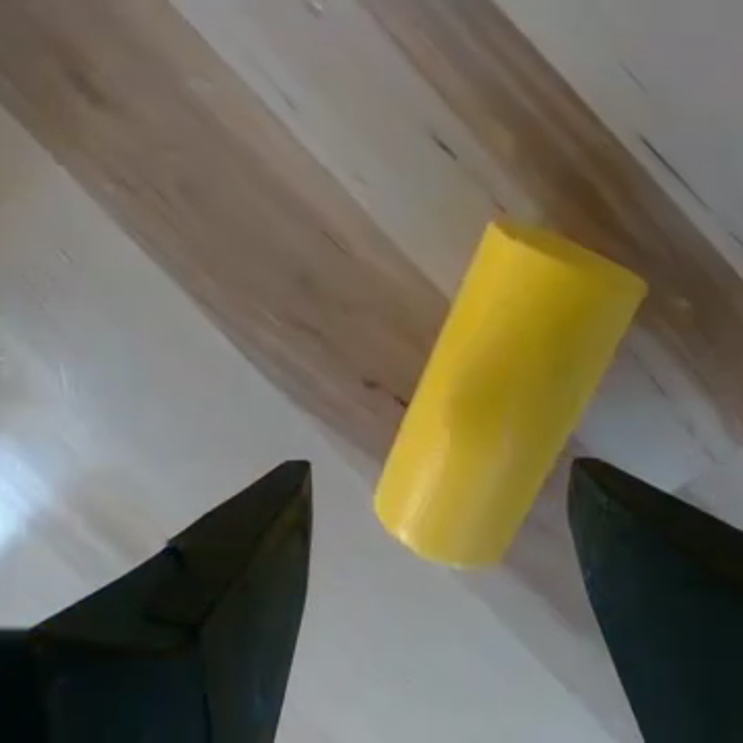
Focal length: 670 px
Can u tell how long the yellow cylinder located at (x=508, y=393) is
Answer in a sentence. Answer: Based on the photo, the length of the yellow cylinder located at (x=508, y=393) is estimated at 63 mm.
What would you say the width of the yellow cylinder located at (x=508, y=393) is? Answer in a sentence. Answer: A gripper closing on the yellow cylinder located at (x=508, y=393) needs an opening of about 29 mm.
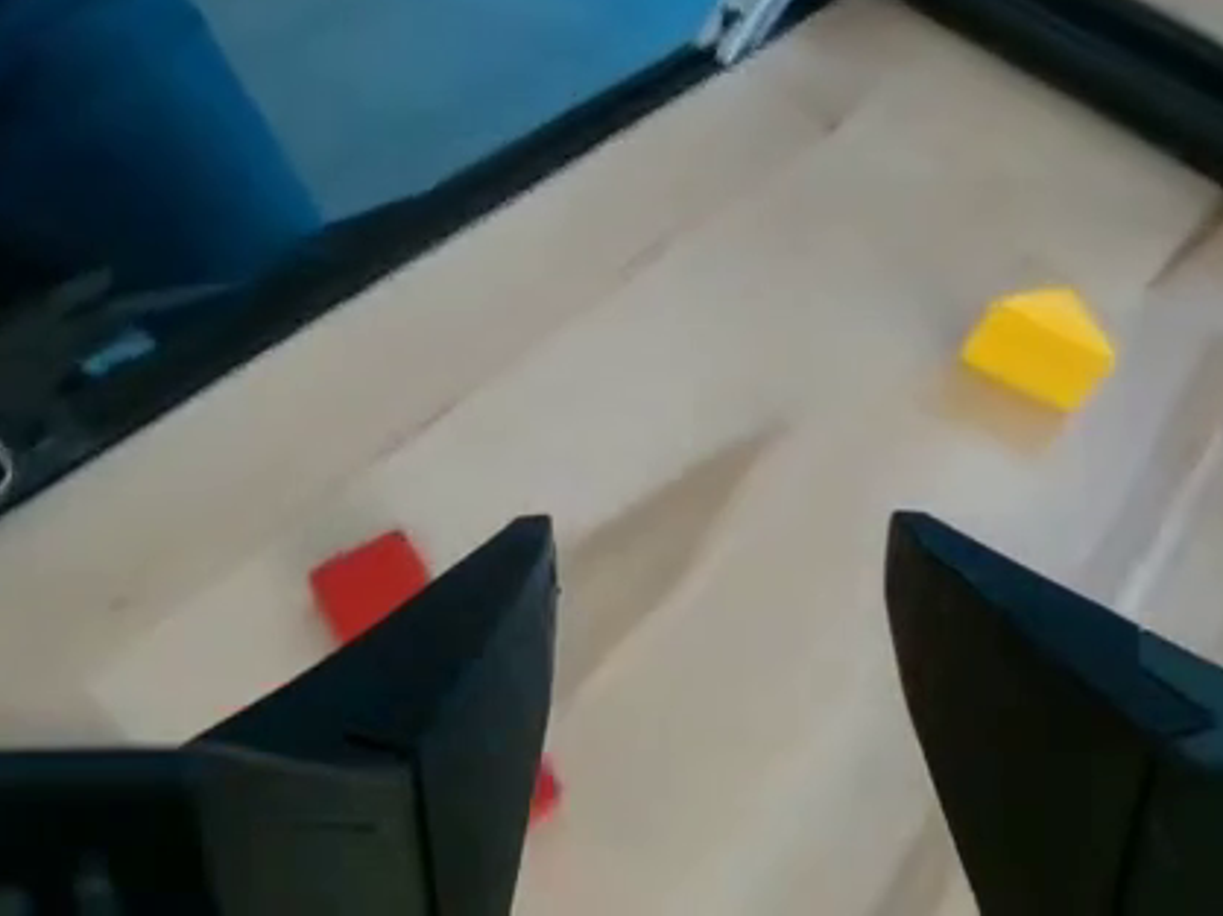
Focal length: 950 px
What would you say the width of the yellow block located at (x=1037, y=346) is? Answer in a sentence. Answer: A gripper closing on the yellow block located at (x=1037, y=346) needs an opening of about 43 mm.
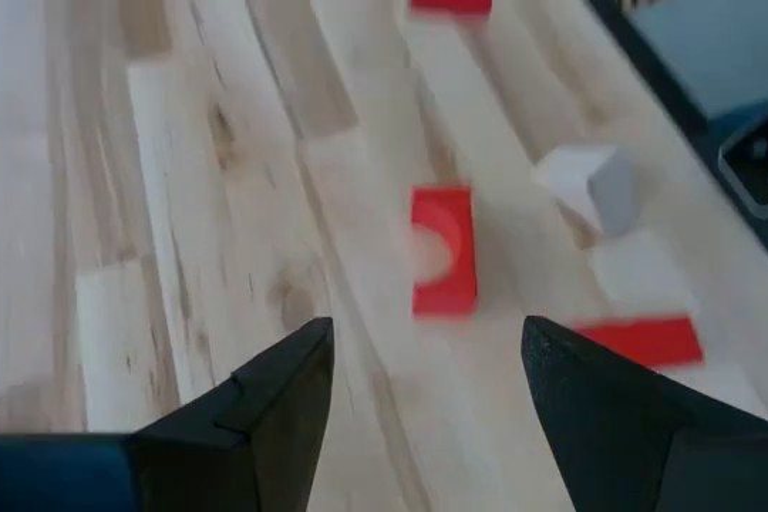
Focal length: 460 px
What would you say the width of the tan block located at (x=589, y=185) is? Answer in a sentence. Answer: A gripper closing on the tan block located at (x=589, y=185) needs an opening of about 44 mm.
